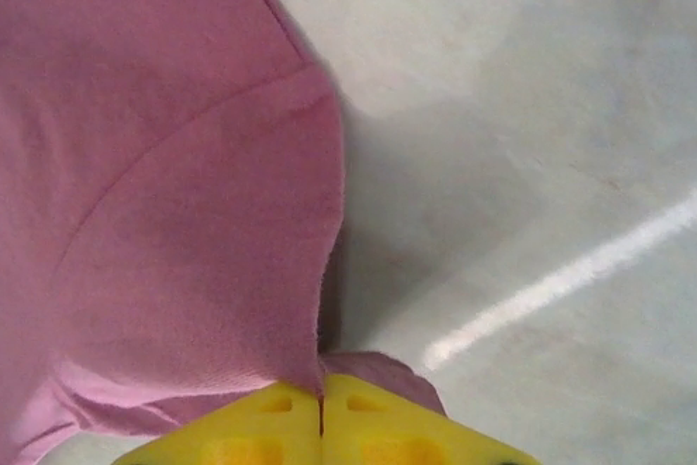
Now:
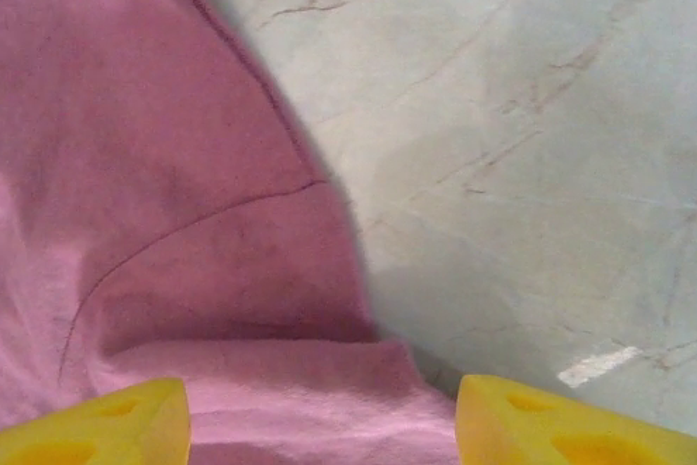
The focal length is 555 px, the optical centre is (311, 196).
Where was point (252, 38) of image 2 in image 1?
out of view
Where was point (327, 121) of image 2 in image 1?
[311, 9]
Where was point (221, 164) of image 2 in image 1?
[224, 55]
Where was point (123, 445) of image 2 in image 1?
on the gripper
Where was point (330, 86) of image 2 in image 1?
out of view
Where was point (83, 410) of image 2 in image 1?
on the gripper
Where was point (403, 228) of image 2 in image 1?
[381, 100]
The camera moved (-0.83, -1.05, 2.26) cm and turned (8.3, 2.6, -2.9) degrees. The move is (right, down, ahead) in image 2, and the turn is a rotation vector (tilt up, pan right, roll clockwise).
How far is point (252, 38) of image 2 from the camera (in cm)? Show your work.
Same point in image 1: out of view, so can't triangulate
Depth by eye ≈ 12.8 cm
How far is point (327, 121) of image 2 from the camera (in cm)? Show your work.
Same point in image 1: (311, 9)
Lens distortion: small
With the camera's turn undone = (311, 9) rotated by (-8.3, -2.6, 2.9) degrees = (293, 94)
Parallax in x = 293 - 327 = -34 px
Pixels from centre = 293 - 311 = -18 px
Depth = (focal length × move right - pixels from centre × move ahead) / parallax = (555 × (-0.83) - (-18) × 2.26) / (-34) = (-460.65 - (-40.68)) / (-34) = -419.97 / (-34) = 12.4 cm
